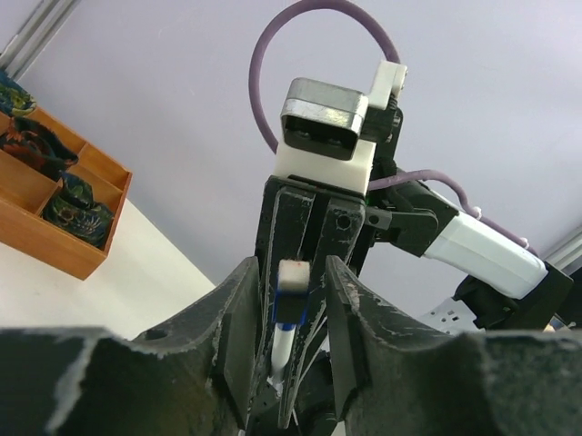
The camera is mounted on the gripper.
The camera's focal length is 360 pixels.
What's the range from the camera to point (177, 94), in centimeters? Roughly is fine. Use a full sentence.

From the lens, point (177, 94) is about 70 centimeters away.

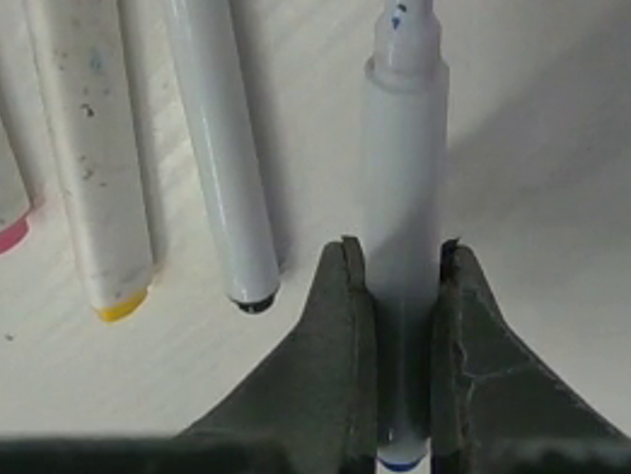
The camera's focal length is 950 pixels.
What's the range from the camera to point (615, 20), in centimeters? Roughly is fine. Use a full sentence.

From the lens, point (615, 20) is about 12 centimeters away.

